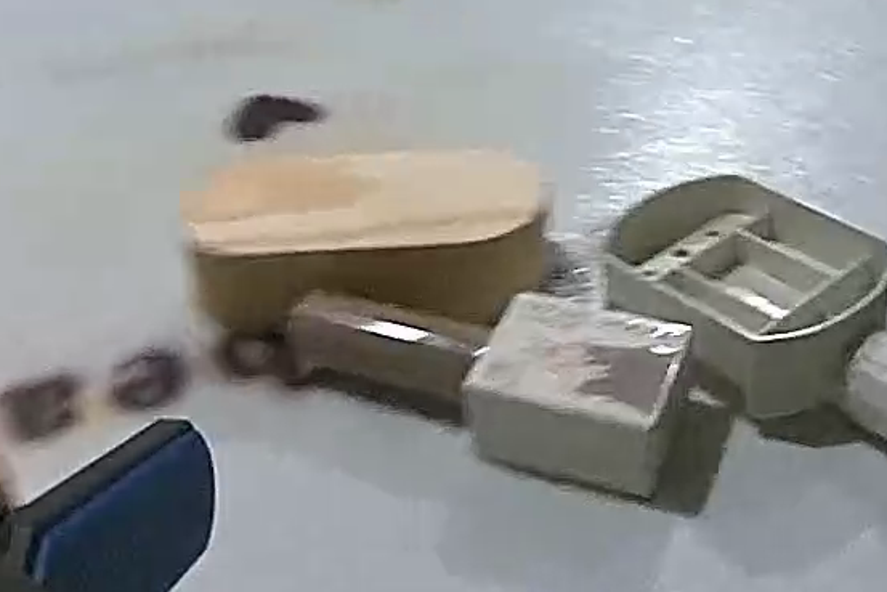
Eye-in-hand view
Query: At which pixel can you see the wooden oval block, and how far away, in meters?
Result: (x=368, y=235), 0.265 meters
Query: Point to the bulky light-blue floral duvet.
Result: I can't tell, because I don't see any bulky light-blue floral duvet.
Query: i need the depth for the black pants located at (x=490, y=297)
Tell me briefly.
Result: I don't see any black pants in this image.
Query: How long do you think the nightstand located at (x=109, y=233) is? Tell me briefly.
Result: There isn't a nightstand in this view.
